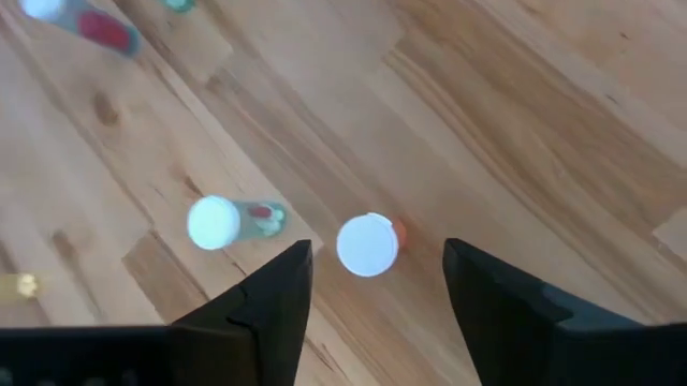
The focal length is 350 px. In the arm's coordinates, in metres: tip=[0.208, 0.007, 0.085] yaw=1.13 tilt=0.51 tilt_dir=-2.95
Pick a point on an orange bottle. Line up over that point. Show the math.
Orange bottle: at (370, 245)
Going straight down, the gripper lands at: (422, 232)
Offset right in the picture ≈ -0.015 m
Offset up in the picture ≈ -0.001 m
Picture right, in the arm's axes = (cos(yaw), sin(yaw)) = (cos(1.13), sin(1.13)) = (0.427, 0.904)
Picture up, in the arm's axes = (-sin(yaw), cos(yaw)) = (-0.904, 0.427)
Move = offset right * picture right + offset up * picture up = -0.015 * (0.427, 0.904) + (-0.001) * (-0.904, 0.427) = (-0.006, -0.014) m
Goal = tip + move = (0.208, 0.007) + (-0.006, -0.014) = (0.202, -0.007) m
Length of the move = sqrt((-0.006)^2 + (-0.014)^2) = 0.015 m
Lined up already (within 0.02 m)? 0.015 < 0.02, so yes
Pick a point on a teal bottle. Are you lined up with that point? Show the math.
Teal bottle: at (220, 222)
Going straight down, the gripper lands at: (422, 232)
Offset right in the picture ≈ -0.091 m
Offset up in the picture ≈ 0.007 m
Picture right, in the arm's axes = (cos(yaw), sin(yaw)) = (cos(1.13), sin(1.13)) = (0.427, 0.904)
Picture up, in the arm's axes = (-sin(yaw), cos(yaw)) = (-0.904, 0.427)
Move = offset right * picture right + offset up * picture up = -0.091 * (0.427, 0.904) + 0.007 * (-0.904, 0.427) = (-0.045, -0.079) m
Goal = tip + move = (0.208, 0.007) + (-0.045, -0.079) = (0.163, -0.072) m
Length of the move = sqrt((-0.045)^2 + (-0.079)^2) = 0.091 m
Lined up (within 0.02 m)? 0.091 >= 0.02, so no
